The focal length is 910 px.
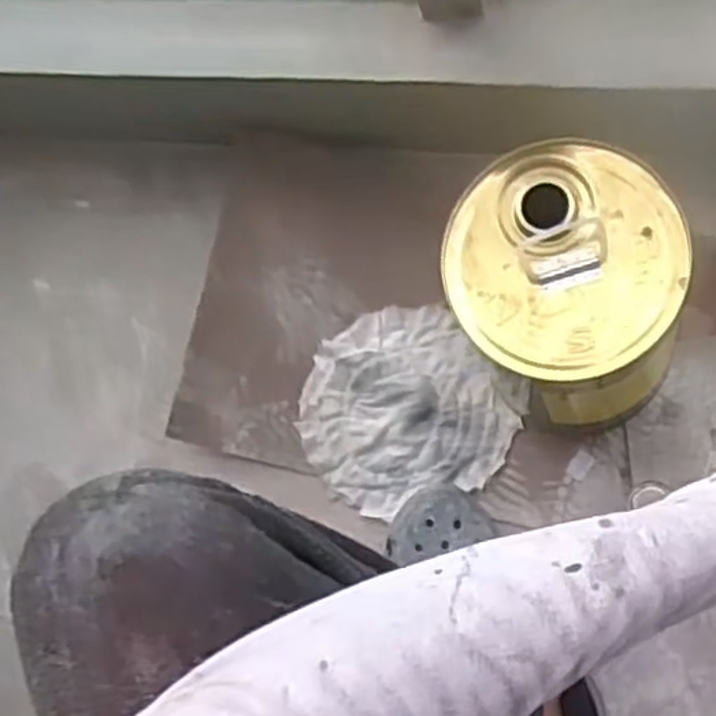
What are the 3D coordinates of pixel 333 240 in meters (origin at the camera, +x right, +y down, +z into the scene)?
(-0.016, -0.100, 0.848)

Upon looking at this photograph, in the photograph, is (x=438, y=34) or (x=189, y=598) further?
(x=438, y=34)

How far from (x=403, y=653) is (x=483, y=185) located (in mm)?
406

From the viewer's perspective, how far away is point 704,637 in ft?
2.268

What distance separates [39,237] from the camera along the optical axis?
0.955 meters

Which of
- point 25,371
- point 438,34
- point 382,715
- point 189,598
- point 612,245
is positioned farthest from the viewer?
point 25,371

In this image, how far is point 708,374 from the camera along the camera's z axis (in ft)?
2.454

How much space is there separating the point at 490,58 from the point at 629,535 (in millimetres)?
548

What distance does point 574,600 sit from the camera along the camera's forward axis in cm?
30.1

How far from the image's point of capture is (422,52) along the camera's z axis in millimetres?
785

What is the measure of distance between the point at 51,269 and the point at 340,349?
0.305m

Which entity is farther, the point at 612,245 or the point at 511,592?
the point at 612,245

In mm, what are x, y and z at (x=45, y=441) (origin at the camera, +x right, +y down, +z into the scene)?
(-279, 83, 905)

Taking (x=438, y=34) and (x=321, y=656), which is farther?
(x=438, y=34)

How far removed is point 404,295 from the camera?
854 millimetres

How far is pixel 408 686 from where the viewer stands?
281mm

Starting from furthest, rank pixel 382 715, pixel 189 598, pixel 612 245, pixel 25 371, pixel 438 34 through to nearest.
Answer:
pixel 25 371, pixel 438 34, pixel 612 245, pixel 189 598, pixel 382 715

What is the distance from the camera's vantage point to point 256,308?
2.728 feet

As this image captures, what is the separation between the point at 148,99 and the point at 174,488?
1.847 ft

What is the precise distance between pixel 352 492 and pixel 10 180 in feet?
1.452

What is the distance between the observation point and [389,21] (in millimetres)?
786

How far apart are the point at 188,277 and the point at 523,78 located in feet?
1.149

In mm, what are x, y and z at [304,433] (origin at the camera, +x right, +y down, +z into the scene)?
(-43, 69, 826)
